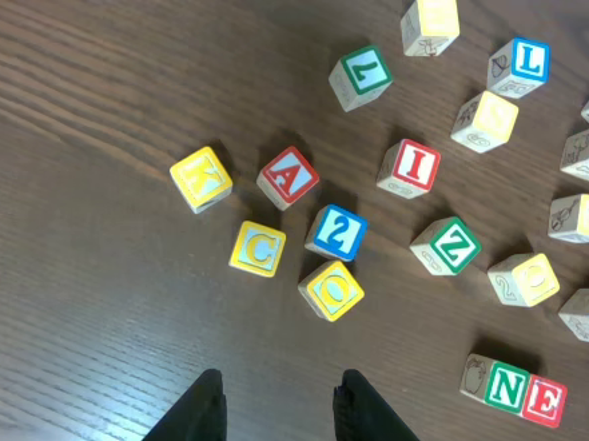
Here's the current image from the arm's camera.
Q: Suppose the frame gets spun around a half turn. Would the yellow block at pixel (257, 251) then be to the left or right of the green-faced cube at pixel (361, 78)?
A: right
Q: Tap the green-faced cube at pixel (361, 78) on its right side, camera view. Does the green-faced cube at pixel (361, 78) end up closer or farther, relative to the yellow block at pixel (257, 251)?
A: closer
